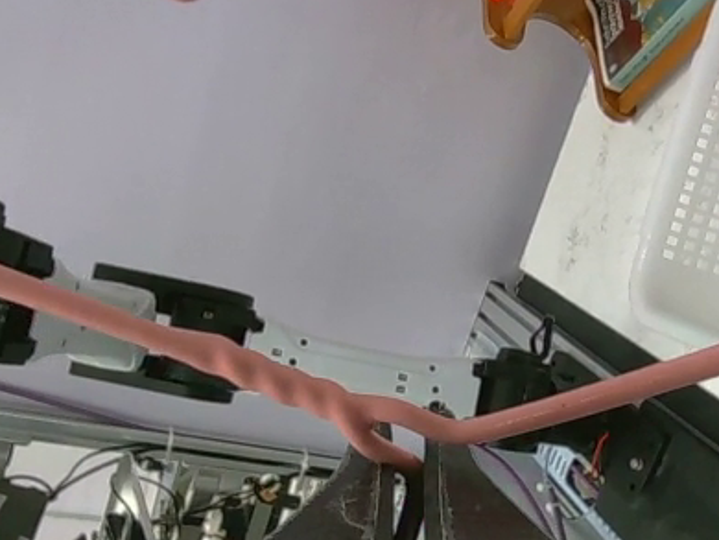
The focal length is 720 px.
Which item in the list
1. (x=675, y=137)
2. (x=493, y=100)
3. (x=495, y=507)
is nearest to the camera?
(x=495, y=507)

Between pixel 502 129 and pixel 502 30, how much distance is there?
206mm

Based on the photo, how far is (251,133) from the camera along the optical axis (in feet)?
2.755

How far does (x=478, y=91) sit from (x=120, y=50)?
403mm

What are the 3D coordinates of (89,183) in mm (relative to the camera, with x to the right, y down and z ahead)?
(-291, -93, 817)

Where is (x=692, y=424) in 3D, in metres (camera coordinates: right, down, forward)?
(0.273, 0.126, 0.561)

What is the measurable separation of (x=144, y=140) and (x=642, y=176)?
528 mm

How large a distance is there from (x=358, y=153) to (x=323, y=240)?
0.369 ft

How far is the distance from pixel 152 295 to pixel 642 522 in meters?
0.436

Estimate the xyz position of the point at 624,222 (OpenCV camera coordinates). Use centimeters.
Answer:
(26.8, -4.8, 71.2)

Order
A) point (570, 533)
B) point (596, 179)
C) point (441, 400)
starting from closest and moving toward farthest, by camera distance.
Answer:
point (441, 400) → point (570, 533) → point (596, 179)

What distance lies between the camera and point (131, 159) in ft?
2.689

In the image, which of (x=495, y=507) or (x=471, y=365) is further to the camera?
(x=471, y=365)

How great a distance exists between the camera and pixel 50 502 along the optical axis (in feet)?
2.919

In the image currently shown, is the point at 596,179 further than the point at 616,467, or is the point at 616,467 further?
the point at 596,179

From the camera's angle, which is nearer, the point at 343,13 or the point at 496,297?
the point at 343,13

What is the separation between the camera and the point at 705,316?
1.637 ft

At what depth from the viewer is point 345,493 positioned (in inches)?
3.77

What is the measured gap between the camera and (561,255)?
812mm

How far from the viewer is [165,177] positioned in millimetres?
832

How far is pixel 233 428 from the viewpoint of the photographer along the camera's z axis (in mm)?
917

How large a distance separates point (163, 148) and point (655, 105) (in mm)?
524

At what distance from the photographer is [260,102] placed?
83.2 cm
